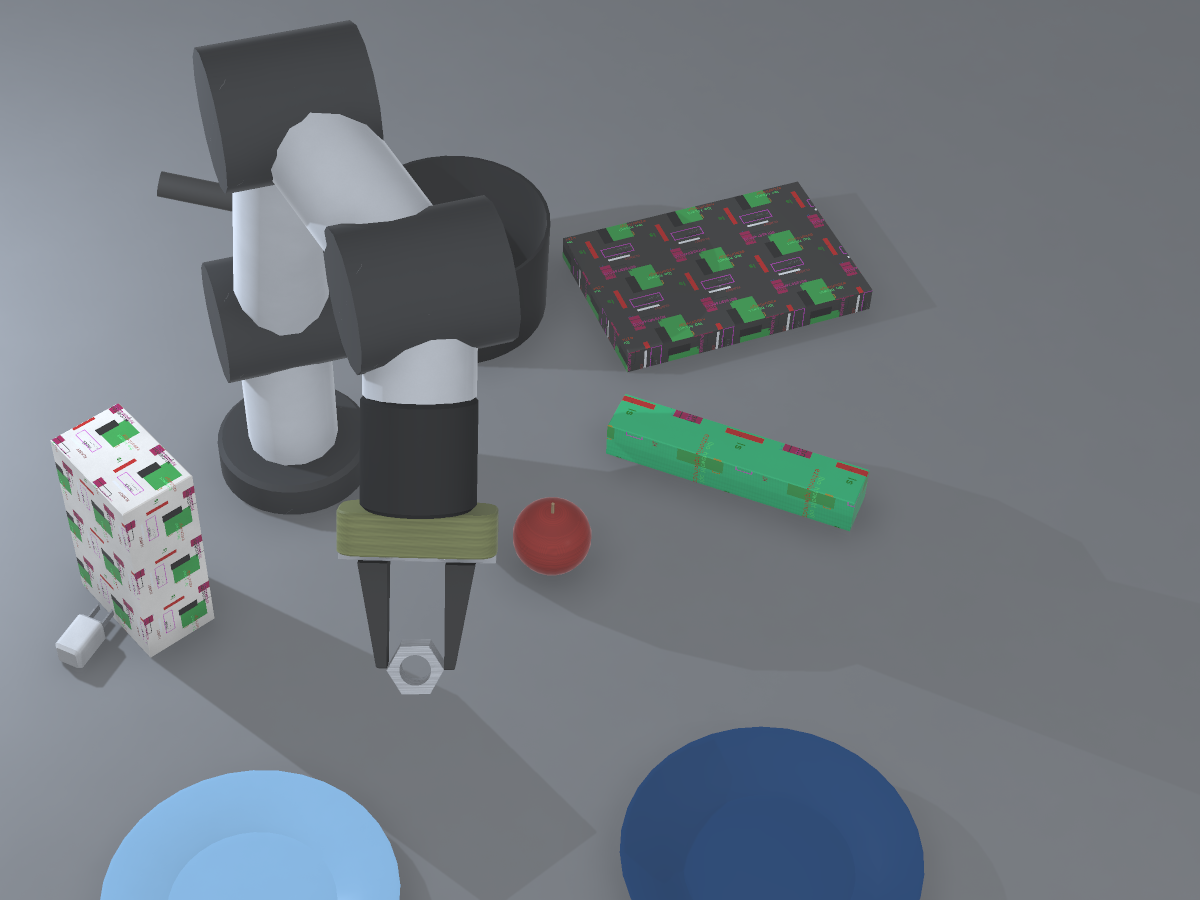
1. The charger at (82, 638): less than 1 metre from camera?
No
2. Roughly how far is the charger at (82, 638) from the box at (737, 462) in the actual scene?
0.54 metres
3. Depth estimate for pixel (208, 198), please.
1.86 metres
